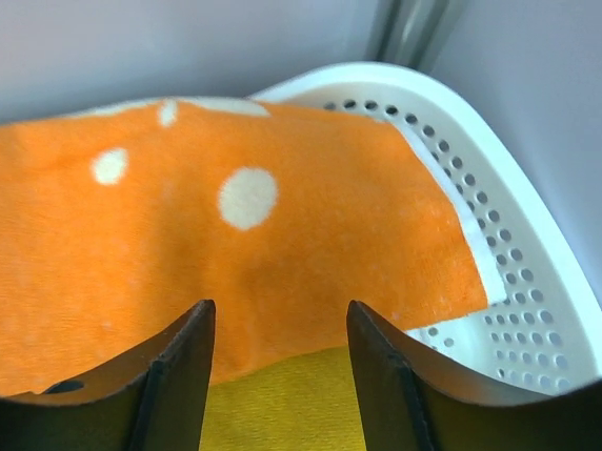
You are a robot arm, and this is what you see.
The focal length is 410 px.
[request] Say whether the arm needs to shift left or right to align with the orange towel @ (x=93, y=223). Reply in plain English.
[reply] It's left for the orange towel @ (x=93, y=223).
[request] You're trying to reach the basket @ (x=544, y=341). Move left or right? Reply in plain English.
[reply] That's right.
[request] If the gripper moves 7.5 cm in the direction it points, is it still short of the orange towel @ (x=93, y=223), or not? True or false?
[reply] false
[request] How far forward along the tool axis does the basket @ (x=544, y=341) sit relative to the gripper's fingertips? Reply in plain English.
[reply] That'd be 2.2 cm.
